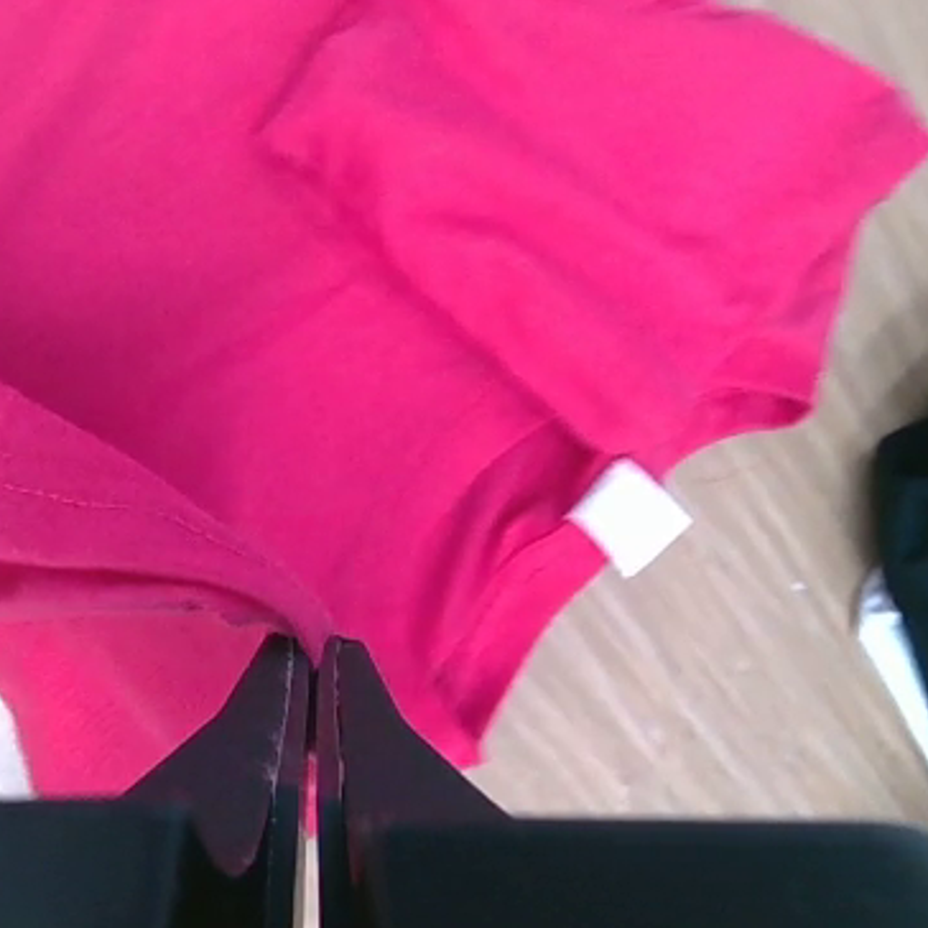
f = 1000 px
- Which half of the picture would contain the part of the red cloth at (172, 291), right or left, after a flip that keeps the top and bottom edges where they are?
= right
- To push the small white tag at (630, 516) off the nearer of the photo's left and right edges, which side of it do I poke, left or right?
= left
